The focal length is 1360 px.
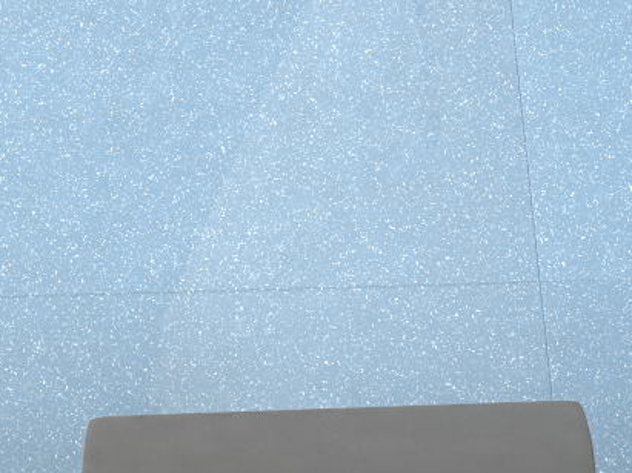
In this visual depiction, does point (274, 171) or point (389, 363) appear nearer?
point (389, 363)

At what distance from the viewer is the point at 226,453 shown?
1298mm

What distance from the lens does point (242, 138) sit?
192 cm

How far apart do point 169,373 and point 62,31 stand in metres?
0.55

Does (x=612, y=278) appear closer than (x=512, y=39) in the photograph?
Yes

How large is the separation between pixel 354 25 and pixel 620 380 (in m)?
0.64

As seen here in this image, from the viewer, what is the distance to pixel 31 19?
200 centimetres

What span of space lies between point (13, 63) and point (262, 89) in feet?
1.15

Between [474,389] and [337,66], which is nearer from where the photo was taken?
[474,389]

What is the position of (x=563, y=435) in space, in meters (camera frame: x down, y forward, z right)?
(0.19, 1.31, 0.24)

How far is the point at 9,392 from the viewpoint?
69.0 inches

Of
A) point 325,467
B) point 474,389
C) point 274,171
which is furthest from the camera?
point 274,171

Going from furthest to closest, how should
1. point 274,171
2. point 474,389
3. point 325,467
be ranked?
point 274,171, point 474,389, point 325,467

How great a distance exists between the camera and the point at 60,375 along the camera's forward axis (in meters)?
1.76

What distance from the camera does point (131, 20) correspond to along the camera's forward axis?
2.00 m

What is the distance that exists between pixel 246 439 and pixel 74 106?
78 centimetres

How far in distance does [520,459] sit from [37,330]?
0.75 metres

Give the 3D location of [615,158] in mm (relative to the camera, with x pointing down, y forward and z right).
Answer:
(-109, 1910, 422)

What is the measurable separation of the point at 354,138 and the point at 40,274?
47 cm

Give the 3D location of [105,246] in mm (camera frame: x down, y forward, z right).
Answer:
(15, 1843, -280)

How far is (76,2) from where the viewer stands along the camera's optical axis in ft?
6.59

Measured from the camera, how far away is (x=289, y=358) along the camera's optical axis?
69.9 inches

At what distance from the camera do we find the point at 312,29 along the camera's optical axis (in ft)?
6.55
